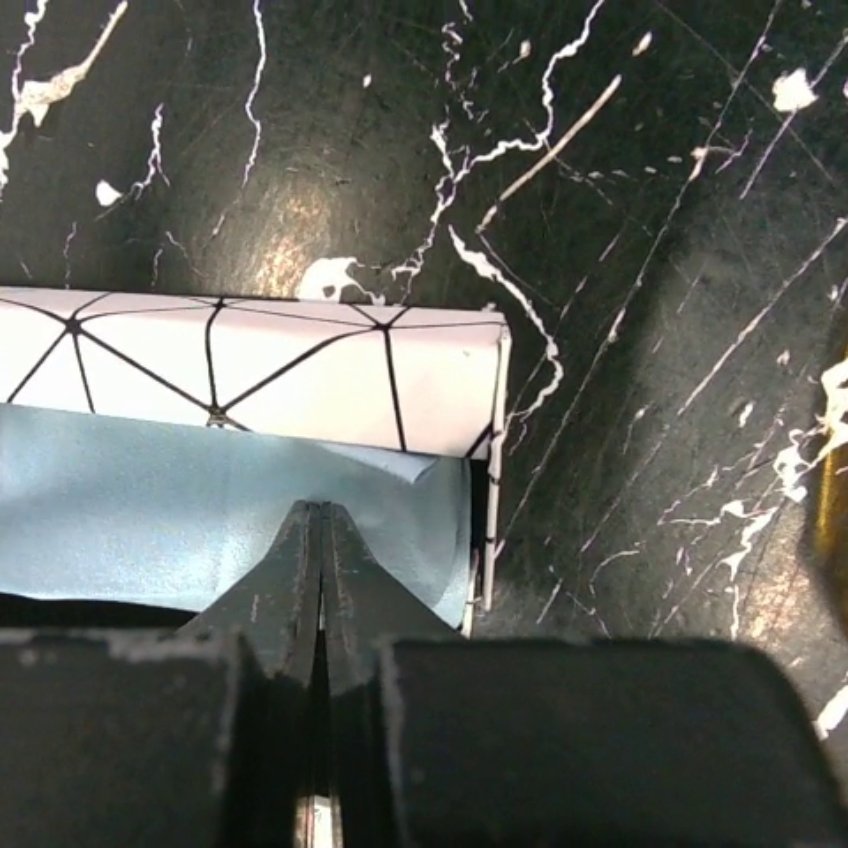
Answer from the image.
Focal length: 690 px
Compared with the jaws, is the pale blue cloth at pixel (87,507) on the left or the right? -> left
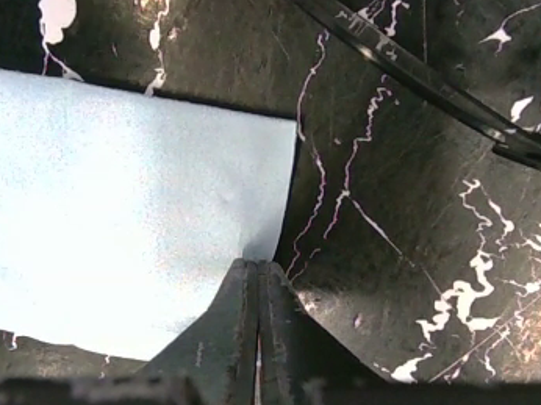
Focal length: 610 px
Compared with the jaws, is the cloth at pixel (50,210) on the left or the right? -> left
